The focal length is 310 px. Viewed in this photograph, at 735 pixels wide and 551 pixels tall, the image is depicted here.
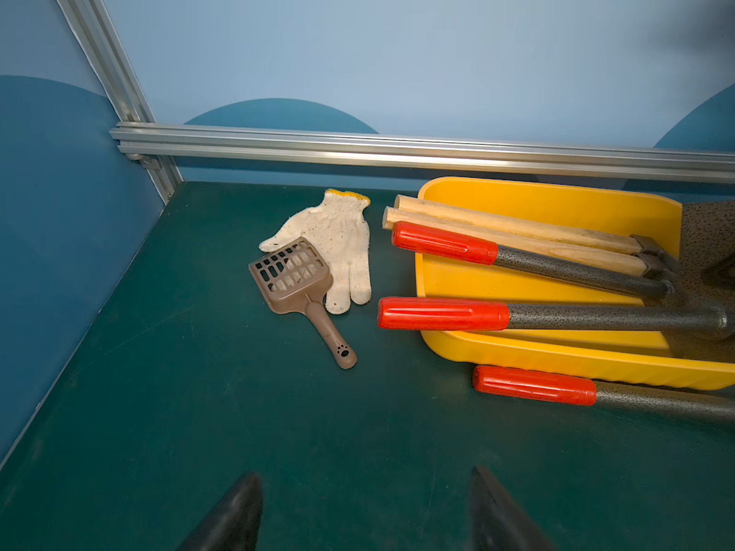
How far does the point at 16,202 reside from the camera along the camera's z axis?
0.301 m

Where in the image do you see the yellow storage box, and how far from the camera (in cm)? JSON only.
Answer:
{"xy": [547, 195], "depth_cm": 42.4}

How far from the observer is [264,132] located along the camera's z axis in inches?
17.64

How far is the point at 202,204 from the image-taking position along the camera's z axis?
0.489 m

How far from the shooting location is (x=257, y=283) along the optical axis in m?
0.390

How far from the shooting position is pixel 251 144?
1.476 ft

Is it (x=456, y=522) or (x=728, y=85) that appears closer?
(x=456, y=522)

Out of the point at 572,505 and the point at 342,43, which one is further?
the point at 342,43

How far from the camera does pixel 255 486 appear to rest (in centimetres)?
8.4

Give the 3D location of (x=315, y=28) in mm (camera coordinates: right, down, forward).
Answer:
(-65, -281, 400)

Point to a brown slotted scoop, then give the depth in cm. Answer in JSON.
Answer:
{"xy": [294, 281], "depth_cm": 36.3}

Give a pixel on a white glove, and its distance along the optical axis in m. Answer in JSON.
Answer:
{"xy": [337, 233], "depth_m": 0.438}

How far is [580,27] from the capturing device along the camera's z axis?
1.294 feet

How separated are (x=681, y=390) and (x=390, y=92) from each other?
0.464 m

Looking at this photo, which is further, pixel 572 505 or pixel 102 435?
pixel 102 435

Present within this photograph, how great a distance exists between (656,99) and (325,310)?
51.3 cm

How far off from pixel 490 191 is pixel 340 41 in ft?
0.862

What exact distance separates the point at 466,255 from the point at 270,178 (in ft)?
1.175

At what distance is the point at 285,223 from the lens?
444 mm

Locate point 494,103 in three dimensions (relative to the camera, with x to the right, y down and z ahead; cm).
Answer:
(17.7, -22.2, 45.1)
